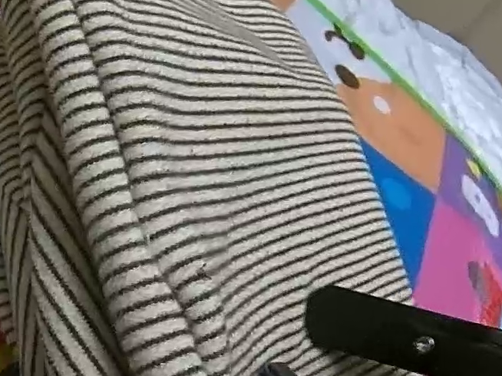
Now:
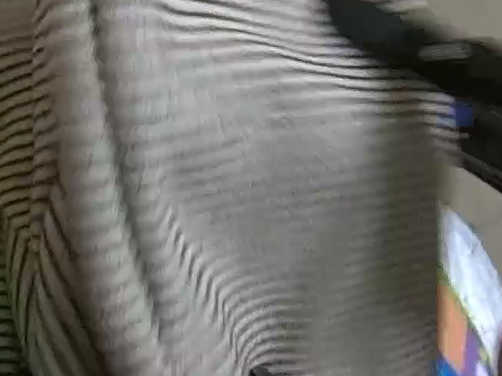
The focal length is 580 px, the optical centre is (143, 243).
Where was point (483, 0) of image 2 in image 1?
out of view
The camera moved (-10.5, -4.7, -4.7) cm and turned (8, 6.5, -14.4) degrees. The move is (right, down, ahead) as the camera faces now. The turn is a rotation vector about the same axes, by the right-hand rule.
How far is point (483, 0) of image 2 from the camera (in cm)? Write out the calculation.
Same point in image 1: out of view, so can't triangulate
Estimated depth ≈ 51.8 cm
